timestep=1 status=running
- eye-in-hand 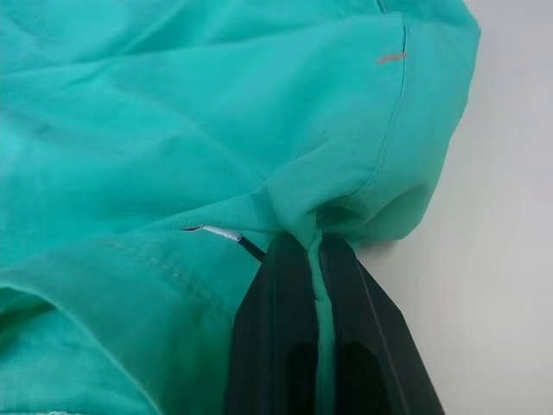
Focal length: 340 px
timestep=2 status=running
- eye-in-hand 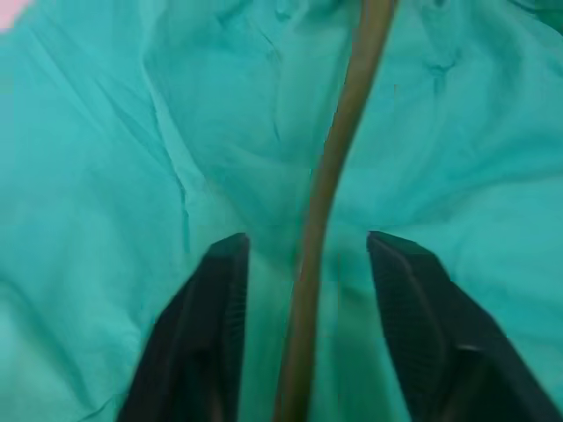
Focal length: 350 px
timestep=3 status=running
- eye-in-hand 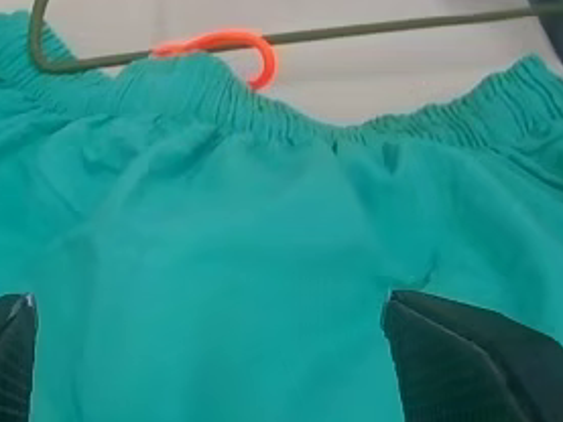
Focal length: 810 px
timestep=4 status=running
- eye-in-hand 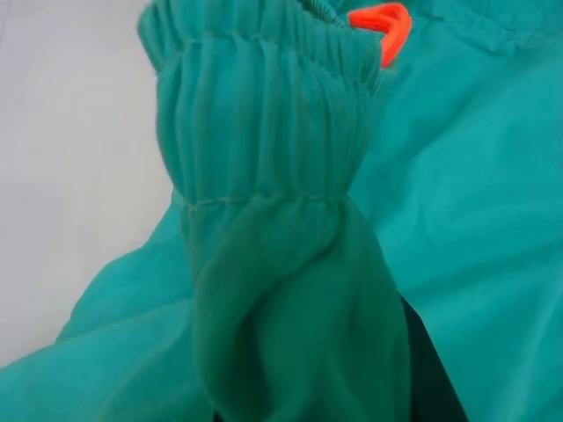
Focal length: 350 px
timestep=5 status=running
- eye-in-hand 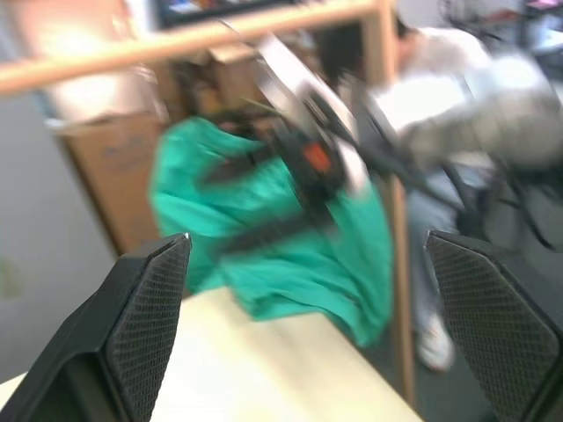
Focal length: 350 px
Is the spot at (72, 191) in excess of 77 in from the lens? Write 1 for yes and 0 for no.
0
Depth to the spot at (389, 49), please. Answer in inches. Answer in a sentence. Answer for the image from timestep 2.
The camera's distance to the spot at (389, 49) comes out to 6.5 in.
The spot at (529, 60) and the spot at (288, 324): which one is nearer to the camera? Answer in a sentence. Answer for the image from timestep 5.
Between the spot at (288, 324) and the spot at (529, 60), the nearer to the camera turns out to be the spot at (529, 60).
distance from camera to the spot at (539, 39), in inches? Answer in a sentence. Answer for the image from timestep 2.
The spot at (539, 39) lies at roughly 6.6 in from the camera.
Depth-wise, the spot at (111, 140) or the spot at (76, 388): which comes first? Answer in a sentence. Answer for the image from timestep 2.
The spot at (111, 140) and the spot at (76, 388) differ in depth, and the closer of them is the spot at (76, 388).
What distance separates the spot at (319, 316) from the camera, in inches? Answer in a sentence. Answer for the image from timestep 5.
The distance from the camera to the spot at (319, 316) is 15.0 in.
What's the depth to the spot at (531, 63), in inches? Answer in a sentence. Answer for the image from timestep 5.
The spot at (531, 63) is at a depth of 9.9 in.
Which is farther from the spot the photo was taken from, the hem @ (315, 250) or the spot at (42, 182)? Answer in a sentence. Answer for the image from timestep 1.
From the camera's viewpoint, the farther of the hem @ (315, 250) and the spot at (42, 182) is the spot at (42, 182).
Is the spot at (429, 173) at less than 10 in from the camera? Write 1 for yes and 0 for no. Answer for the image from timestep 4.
1
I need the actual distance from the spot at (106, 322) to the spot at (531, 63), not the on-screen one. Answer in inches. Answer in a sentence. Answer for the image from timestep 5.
The spot at (106, 322) and the spot at (531, 63) sit about 12.4 in from each other.
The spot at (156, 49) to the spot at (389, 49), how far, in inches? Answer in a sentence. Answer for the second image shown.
In the real scene, the spot at (156, 49) and the spot at (389, 49) are separated by 4.5 in, point to point.
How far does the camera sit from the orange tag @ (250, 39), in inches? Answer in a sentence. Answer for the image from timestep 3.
The orange tag @ (250, 39) lies at roughly 12.4 in from the camera.
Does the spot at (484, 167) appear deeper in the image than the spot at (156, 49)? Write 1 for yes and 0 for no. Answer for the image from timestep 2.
0
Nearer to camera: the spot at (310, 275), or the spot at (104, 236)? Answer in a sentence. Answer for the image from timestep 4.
Of the spot at (310, 275) and the spot at (104, 236), the lower depth value goes to the spot at (310, 275).
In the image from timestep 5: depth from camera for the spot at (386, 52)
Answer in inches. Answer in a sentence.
The depth of the spot at (386, 52) is 20.8 in.
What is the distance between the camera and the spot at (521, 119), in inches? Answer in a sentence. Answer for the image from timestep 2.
In camera coordinates, the spot at (521, 119) has a depth of 6.0 in.
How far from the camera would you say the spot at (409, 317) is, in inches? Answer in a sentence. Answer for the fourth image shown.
The spot at (409, 317) is at a depth of 2.6 in.
